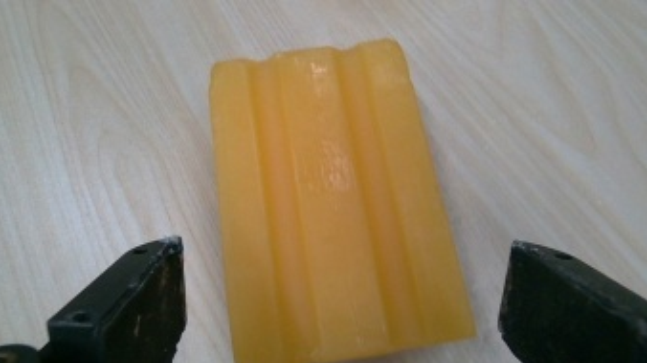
width of the ribbed yellow-orange block? (in inches) Answer in JSON.
Answer: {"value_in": 2.8}
What's the camera's distance to the ribbed yellow-orange block? (in inches) Answer in JSON.
Answer: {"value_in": 5.0}
